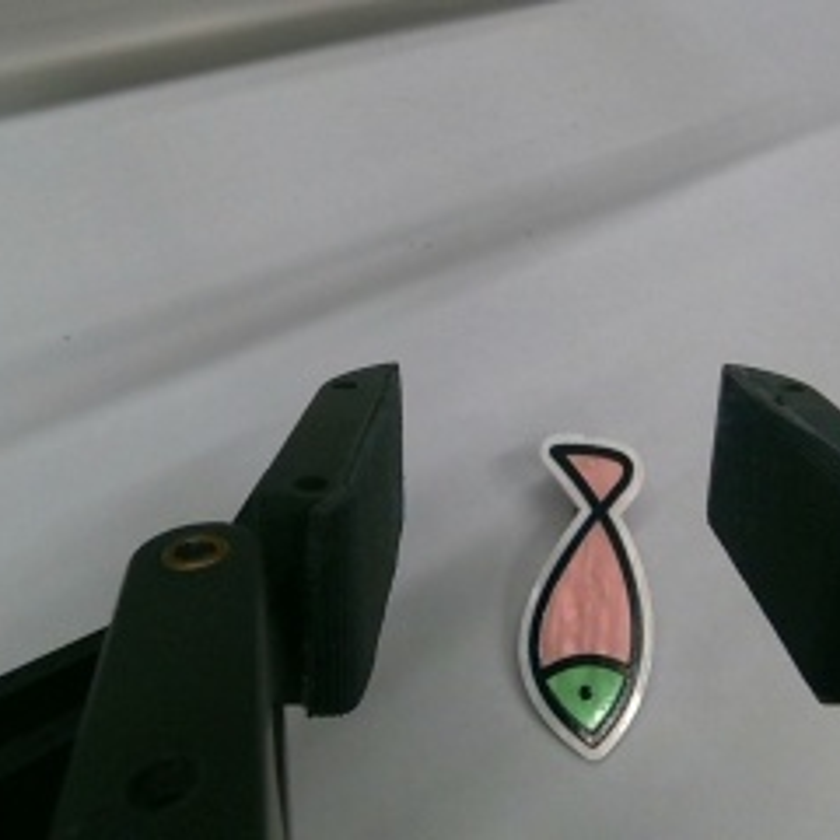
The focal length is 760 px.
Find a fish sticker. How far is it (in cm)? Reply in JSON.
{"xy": [586, 621], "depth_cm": 14.2}
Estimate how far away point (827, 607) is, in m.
0.08
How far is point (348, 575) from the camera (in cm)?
7.7
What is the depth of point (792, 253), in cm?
20.2
